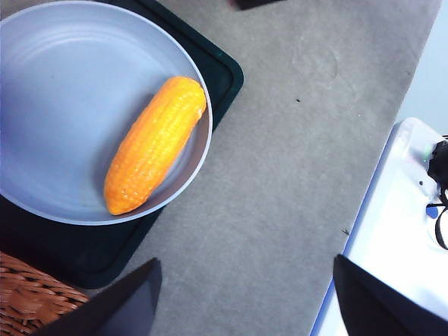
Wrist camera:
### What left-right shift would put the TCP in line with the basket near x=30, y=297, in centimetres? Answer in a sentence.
Taken left-right from the claw, the basket near x=30, y=297 is located 15.3 centimetres to the left.

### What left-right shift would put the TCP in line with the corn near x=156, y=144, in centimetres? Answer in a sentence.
Taken left-right from the claw, the corn near x=156, y=144 is located 8.0 centimetres to the left.

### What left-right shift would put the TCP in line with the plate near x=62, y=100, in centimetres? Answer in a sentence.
Taken left-right from the claw, the plate near x=62, y=100 is located 17.0 centimetres to the left.

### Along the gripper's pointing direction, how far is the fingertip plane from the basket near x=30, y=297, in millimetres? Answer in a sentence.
For the fingertips to be even with the basket near x=30, y=297, the arm must advance 93 millimetres.

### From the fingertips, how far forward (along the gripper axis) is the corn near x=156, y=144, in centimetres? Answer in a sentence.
The forward distance from the fingertips along the tool axis to the corn near x=156, y=144 is 18.1 centimetres.

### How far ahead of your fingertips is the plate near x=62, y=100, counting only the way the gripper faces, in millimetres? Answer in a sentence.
Projected onto the approach axis, the distance from the fingertips to the plate near x=62, y=100 comes to 215 millimetres.

